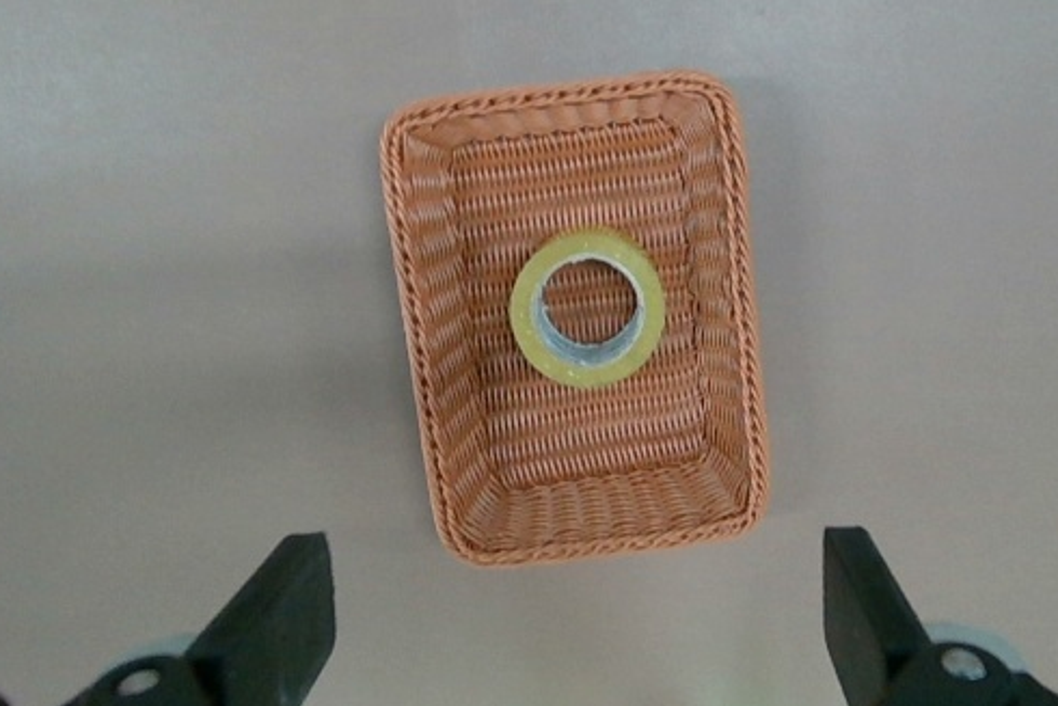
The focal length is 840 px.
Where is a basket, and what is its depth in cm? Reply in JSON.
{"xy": [549, 469], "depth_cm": 66.7}
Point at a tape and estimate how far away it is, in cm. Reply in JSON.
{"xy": [588, 365], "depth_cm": 62.0}
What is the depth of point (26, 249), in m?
0.624
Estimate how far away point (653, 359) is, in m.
0.654
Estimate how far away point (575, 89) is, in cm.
56.8
